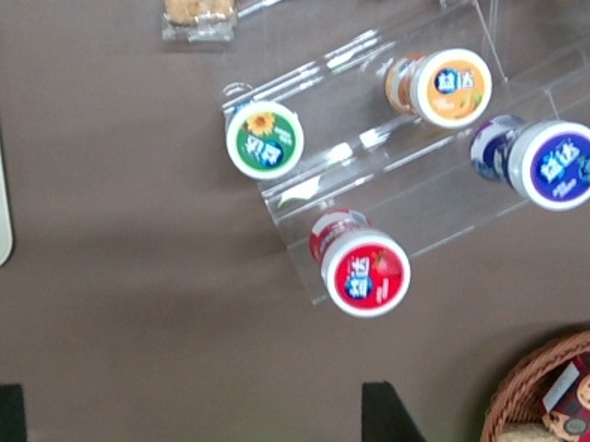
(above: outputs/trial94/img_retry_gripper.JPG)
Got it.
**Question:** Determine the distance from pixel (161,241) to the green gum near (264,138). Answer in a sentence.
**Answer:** The segment joining pixel (161,241) and the green gum near (264,138) has a length of 22.9 centimeters.

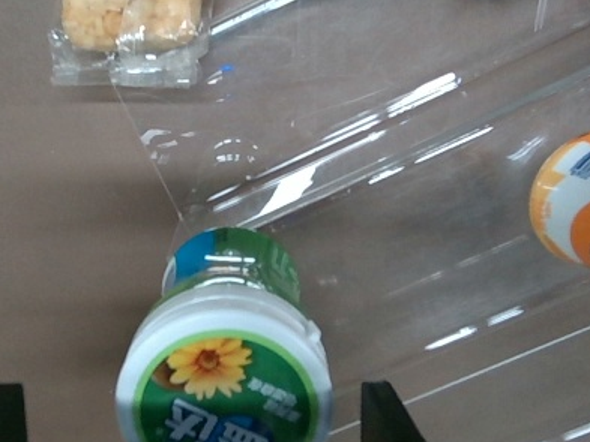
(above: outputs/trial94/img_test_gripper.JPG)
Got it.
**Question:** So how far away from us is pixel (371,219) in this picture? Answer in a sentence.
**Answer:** Pixel (371,219) sits 31.3 centimeters from the camera.

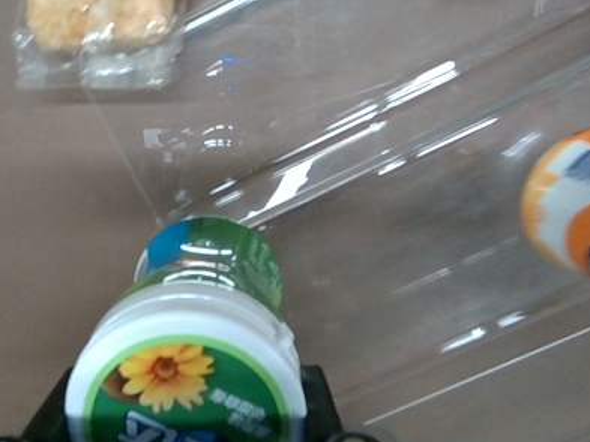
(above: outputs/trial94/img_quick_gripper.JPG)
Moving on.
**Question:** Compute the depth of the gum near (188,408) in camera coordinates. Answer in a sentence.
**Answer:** The range from the camera to the gum near (188,408) is 12.5 centimeters.

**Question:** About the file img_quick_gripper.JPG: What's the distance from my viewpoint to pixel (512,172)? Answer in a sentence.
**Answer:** The distance between the lens and pixel (512,172) is 29.7 centimeters.

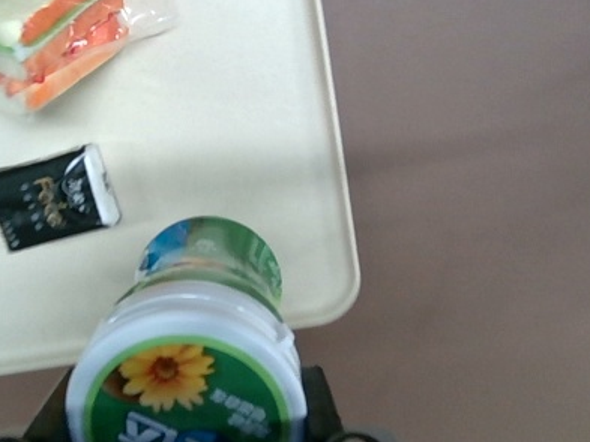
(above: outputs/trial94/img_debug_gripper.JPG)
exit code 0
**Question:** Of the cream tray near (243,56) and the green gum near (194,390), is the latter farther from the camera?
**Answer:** no

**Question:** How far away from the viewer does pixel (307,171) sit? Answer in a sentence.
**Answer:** Seen from the camera, pixel (307,171) lies at a depth of 39.0 centimeters.

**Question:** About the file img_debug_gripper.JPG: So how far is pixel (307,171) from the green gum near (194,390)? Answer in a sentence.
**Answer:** Measured in 3D, the distance from pixel (307,171) to the green gum near (194,390) is 27.6 centimeters.

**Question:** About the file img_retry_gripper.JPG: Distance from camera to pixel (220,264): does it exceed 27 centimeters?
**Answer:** yes

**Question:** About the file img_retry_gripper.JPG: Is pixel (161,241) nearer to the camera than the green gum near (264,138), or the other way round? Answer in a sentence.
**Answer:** Depth-wise, of the green gum near (264,138) and pixel (161,241), the nearer is the green gum near (264,138).

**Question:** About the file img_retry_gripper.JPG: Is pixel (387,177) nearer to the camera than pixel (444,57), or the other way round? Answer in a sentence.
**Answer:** Looking at pixel (444,57) and pixel (387,177), the camera sits closer to pixel (444,57).

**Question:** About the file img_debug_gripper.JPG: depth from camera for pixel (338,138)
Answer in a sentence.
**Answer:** Pixel (338,138) is at a depth of 38.3 centimeters.

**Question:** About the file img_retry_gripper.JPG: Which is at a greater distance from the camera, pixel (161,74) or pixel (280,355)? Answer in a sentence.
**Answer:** Between pixel (161,74) and pixel (280,355), the more distant from the lens is pixel (280,355).

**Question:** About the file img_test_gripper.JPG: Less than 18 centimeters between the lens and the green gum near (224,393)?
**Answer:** yes

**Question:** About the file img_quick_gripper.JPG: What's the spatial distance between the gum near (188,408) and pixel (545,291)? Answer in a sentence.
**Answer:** The straight-line distance between the gum near (188,408) and pixel (545,291) is 24.3 centimeters.

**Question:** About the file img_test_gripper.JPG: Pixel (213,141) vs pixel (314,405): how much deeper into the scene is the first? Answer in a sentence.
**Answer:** Subtracting the depth of pixel (314,405) from that of pixel (213,141) gives 15.1 centimeters.

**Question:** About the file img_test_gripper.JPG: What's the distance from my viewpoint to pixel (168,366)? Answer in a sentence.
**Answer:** The distance between the lens and pixel (168,366) is 13.9 centimeters.

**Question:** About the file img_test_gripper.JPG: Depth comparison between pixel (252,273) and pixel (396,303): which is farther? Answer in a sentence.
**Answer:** Of pixel (252,273) and pixel (396,303), the one sitting further away is pixel (396,303).

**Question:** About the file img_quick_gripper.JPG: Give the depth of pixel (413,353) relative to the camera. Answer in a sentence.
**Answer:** The z-distance from the camera to pixel (413,353) is 31.9 centimeters.

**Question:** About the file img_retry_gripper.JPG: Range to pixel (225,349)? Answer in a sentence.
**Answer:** Pixel (225,349) has a depth from the camera of 62.9 centimeters.

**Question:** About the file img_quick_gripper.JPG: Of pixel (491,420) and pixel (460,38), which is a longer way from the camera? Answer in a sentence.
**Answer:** Between pixel (491,420) and pixel (460,38), the more distant from the lens is pixel (491,420).

